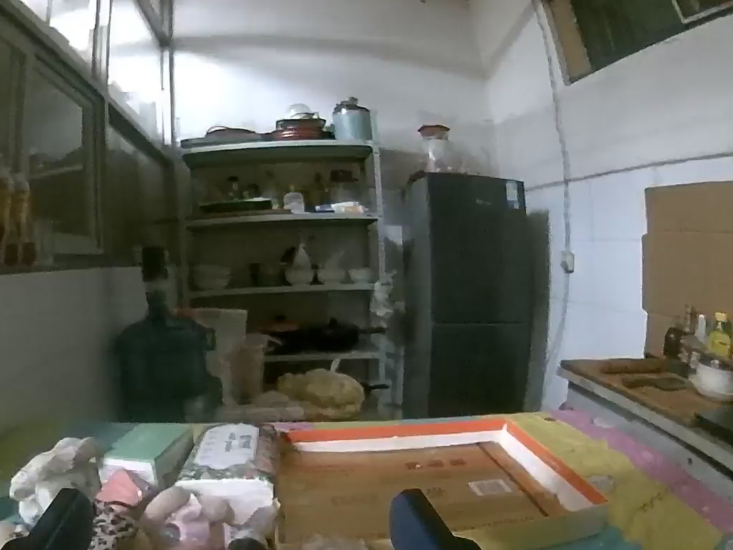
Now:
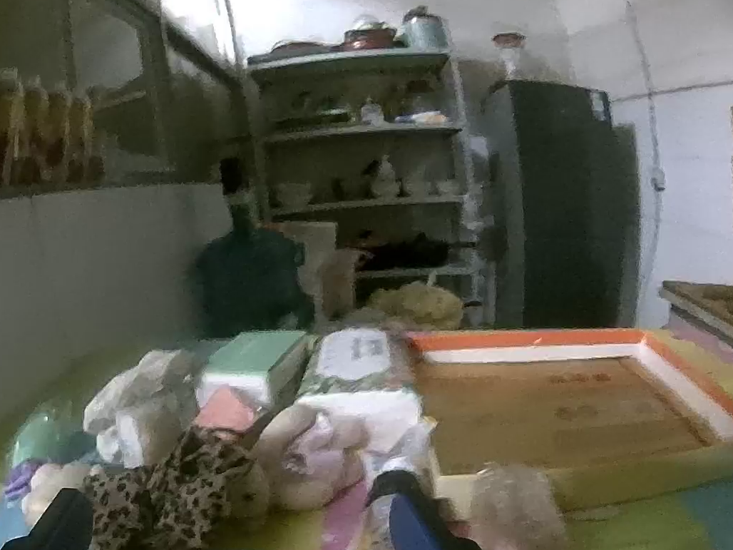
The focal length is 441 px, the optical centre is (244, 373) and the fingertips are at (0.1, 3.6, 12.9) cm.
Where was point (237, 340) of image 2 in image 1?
[135, 430]
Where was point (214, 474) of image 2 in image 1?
[108, 535]
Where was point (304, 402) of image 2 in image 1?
[180, 485]
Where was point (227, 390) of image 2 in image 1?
[123, 472]
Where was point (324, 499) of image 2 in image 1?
out of view
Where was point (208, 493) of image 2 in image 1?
[103, 549]
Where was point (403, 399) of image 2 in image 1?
[259, 485]
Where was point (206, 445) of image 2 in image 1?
[103, 514]
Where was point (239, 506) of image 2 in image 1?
out of view
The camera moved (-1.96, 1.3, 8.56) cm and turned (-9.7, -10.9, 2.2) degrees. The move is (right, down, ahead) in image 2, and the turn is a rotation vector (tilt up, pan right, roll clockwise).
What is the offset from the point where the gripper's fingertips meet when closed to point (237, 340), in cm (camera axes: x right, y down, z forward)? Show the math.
Same point in image 1: (135, 430)
Lens distortion: too large to triangulate
Depth ≈ 38.1 cm
Right of the camera = (x - centre x) · depth / focal length = (237 - 244) · 38.1 / 441 = -0.6 cm
Down from the camera = (y - centre y) · depth / focal length = (340 - 373) · 38.1 / 441 = -2.9 cm
From the fingertips = (right, down, depth) - fingertips = (-0.6, -2.9, 38.1) - (0.1, 3.6, 12.9) = (-0.7, -6.5, 25.2) cm
Between the fingers? no
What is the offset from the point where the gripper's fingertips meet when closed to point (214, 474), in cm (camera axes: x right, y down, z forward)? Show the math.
Same point in image 1: (108, 535)
Lens distortion: too large to triangulate
Depth ≈ 22.3 cm
Right of the camera = (x - centre x) · depth / focal length = (214 - 244) · 22.3 / 441 = -1.5 cm
Down from the camera = (y - centre y) · depth / focal length = (474 - 373) · 22.3 / 441 = 5.1 cm
From the fingertips = (right, down, depth) - fingertips = (-1.5, 5.1, 22.3) - (0.1, 3.6, 12.9) = (-1.6, 1.5, 9.4) cm
Between the fingers? no
